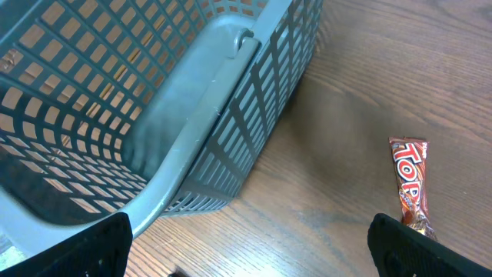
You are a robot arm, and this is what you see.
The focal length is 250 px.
20 inches forward along the gripper axis — would that still leave it short of the grey basket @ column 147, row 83? (Y/N) -> N
How far left or right of the fingertips is the grey basket (inches)? A rough figure will do. Tell me briefly. -> About 7 inches to the left, I think.
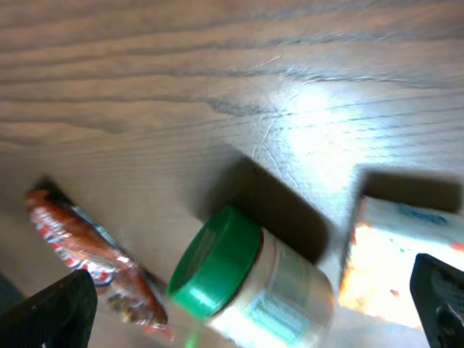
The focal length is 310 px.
4 inches forward along the gripper axis — would that still leave it short of the green-lidded jar @ column 245, row 284? (Y/N) -> N
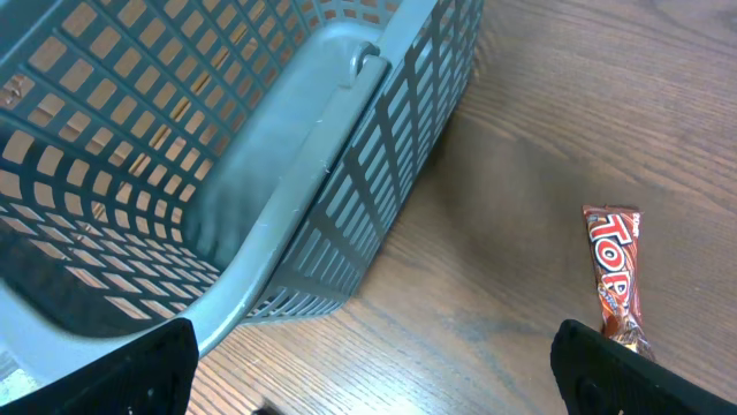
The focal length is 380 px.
8 inches forward along the gripper axis — would that still leave it short of the grey basket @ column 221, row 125? (Y/N) -> Y
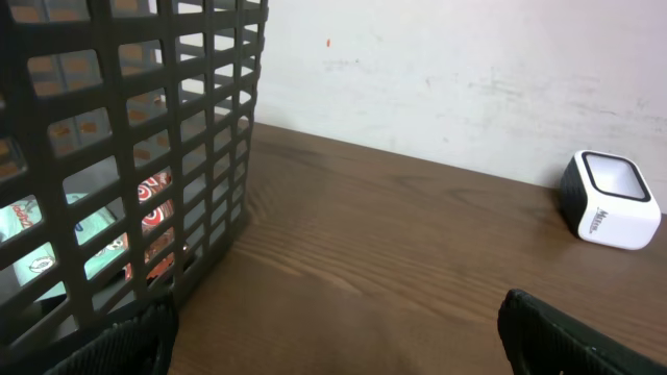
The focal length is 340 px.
5 inches forward along the gripper axis — would that still leave it short of the grey basket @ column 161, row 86? (Y/N) -> N
